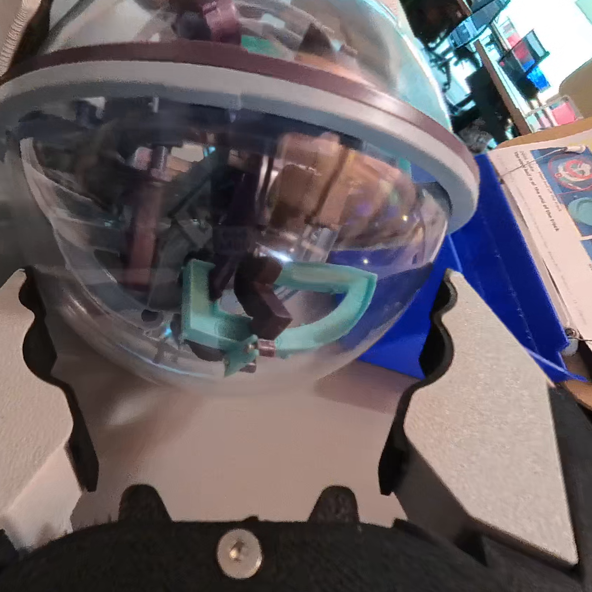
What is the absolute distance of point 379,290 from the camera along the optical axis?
0.114m

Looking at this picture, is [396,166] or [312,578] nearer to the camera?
[312,578]

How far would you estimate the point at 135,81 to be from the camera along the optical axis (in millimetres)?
70

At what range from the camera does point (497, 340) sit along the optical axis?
0.099 m

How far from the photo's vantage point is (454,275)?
125 mm

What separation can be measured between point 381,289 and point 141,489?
8.0 cm

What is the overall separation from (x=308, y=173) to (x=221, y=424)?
158 mm

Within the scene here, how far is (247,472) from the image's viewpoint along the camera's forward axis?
20.6 centimetres

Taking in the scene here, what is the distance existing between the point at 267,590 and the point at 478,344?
7.2cm

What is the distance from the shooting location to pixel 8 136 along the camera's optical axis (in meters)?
0.087

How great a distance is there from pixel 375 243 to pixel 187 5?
7.6cm

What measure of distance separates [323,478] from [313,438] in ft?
0.078

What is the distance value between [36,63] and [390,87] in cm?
8.2

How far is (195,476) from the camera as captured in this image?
18.2 centimetres

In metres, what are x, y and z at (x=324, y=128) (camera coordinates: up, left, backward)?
(0.035, -0.005, -0.080)

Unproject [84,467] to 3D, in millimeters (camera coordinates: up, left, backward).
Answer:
(-33, 41, -70)

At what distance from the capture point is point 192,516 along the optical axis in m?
0.174

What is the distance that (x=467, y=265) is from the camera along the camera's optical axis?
0.467 metres

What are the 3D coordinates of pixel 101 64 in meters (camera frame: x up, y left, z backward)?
(0.046, 0.039, -0.070)
